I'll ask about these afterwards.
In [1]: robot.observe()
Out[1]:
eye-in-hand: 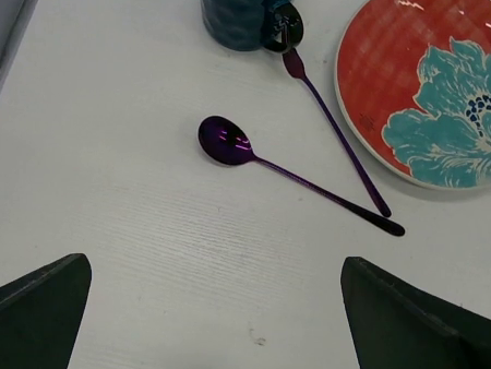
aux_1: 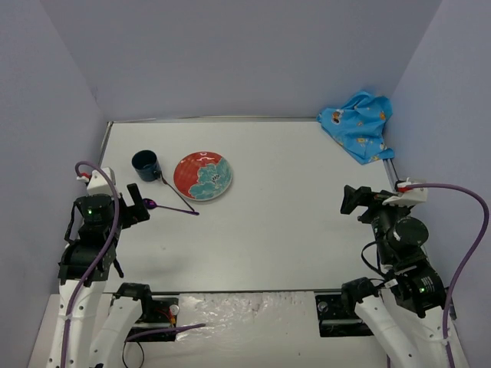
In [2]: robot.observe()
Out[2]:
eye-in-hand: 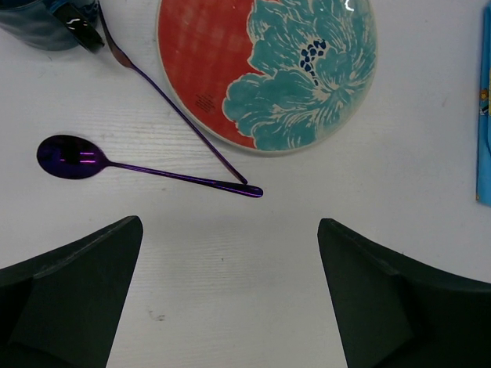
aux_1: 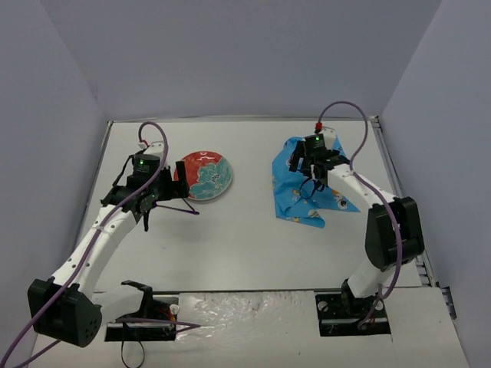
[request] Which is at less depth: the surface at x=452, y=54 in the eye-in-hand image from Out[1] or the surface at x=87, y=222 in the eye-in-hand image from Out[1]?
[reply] The surface at x=87, y=222 in the eye-in-hand image from Out[1].
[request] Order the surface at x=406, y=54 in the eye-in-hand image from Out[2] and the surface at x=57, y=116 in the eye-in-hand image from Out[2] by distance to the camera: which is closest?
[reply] The surface at x=57, y=116 in the eye-in-hand image from Out[2].
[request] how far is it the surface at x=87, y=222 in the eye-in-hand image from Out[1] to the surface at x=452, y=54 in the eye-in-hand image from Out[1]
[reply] 38.5 centimeters.
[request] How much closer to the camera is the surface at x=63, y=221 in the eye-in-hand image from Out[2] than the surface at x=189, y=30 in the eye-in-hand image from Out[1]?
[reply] 14.4 centimeters.
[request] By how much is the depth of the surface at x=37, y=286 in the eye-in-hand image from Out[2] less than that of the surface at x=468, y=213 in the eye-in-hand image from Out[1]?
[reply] 33.1 centimeters.
